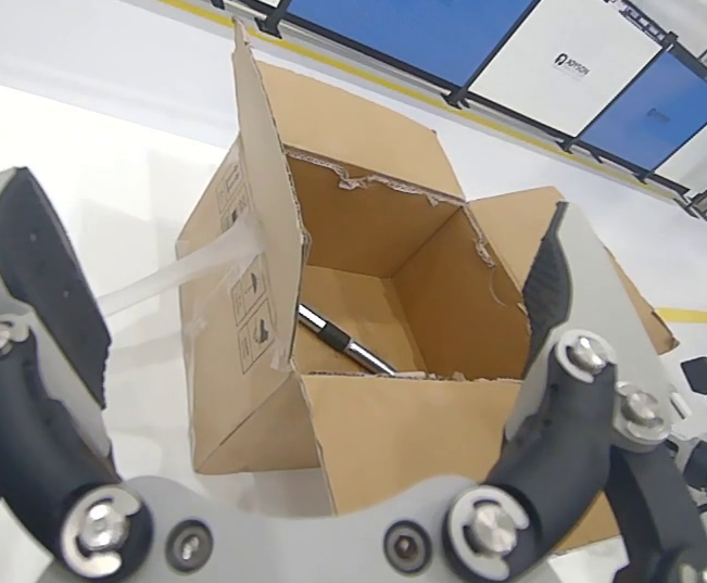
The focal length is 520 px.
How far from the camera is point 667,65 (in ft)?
12.102

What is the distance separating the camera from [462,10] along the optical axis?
9.223 ft

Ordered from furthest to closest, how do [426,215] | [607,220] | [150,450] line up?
[607,220]
[426,215]
[150,450]

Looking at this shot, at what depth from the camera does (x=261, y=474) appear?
0.465 metres

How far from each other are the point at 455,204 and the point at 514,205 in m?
0.075

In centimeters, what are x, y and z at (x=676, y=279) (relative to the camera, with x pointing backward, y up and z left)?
(-355.5, 8.3, -207.3)

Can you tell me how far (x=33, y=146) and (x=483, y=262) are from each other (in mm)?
508

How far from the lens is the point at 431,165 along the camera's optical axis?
2.043 feet

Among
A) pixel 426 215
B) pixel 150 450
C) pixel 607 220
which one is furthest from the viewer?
pixel 607 220

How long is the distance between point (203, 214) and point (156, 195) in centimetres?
12.8

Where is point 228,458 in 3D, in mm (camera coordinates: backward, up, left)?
(-424, -128, 97)

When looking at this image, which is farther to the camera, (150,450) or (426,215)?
(426,215)

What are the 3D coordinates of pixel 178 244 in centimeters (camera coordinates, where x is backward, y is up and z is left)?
(-53.0, 4.6, 18.1)

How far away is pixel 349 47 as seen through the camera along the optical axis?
9.194ft

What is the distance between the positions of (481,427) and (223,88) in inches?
75.10

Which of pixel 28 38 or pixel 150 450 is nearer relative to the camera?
pixel 150 450

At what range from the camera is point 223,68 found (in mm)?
2047

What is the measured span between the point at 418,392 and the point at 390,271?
33.6 centimetres

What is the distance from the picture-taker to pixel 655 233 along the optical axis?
13.051 feet

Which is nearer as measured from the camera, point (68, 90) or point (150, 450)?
point (150, 450)

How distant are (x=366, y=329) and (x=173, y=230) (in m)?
0.252

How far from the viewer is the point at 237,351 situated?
390 mm

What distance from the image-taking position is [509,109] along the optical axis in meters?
3.592
